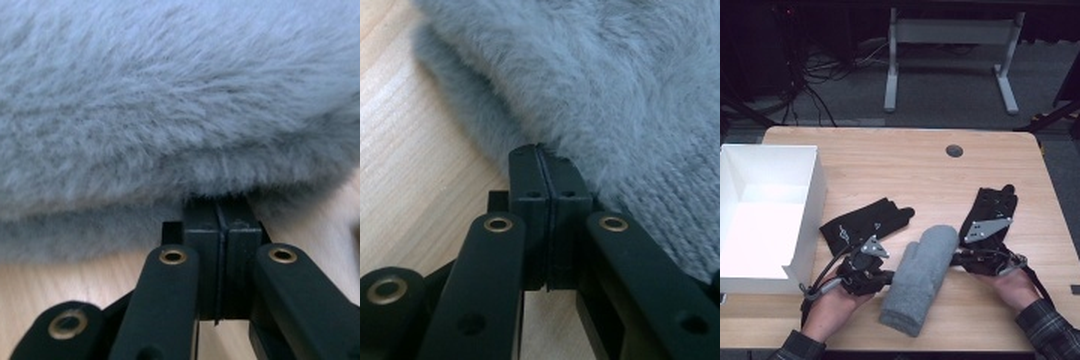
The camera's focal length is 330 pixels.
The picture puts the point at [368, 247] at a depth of 0.115 m.
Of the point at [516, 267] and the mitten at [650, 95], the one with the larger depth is the mitten at [650, 95].
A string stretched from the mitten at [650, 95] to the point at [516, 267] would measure 0.093 m.
